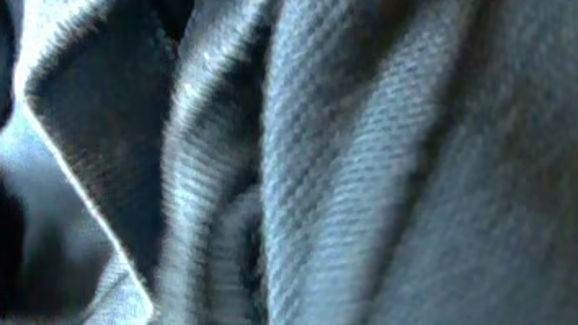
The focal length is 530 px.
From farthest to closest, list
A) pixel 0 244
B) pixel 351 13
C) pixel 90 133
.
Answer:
pixel 0 244
pixel 90 133
pixel 351 13

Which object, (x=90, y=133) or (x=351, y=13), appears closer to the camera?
(x=351, y=13)

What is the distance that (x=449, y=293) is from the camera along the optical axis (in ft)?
0.246

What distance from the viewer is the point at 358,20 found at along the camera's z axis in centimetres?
7.0

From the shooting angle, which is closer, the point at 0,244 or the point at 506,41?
the point at 506,41

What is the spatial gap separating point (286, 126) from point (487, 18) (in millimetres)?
33

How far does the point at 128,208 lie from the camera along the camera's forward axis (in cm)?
9.3

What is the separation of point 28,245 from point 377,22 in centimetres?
12.7

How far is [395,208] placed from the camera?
7.3 centimetres

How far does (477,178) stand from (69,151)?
0.064 metres

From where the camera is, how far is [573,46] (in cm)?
7.6

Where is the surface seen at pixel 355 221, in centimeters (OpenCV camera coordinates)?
(0.9, 0.8, 7.3)

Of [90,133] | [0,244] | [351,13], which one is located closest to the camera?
[351,13]

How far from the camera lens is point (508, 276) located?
0.247ft

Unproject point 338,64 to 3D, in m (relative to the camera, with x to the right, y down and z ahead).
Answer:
(0.007, -0.013, 0.071)

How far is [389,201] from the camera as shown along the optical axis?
73mm

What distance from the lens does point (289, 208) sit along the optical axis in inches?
2.95

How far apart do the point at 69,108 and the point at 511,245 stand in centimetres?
7.2

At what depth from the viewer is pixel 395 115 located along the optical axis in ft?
0.237

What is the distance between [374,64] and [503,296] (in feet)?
0.125

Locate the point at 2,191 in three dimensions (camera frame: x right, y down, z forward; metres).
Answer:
(-0.085, 0.009, 0.160)
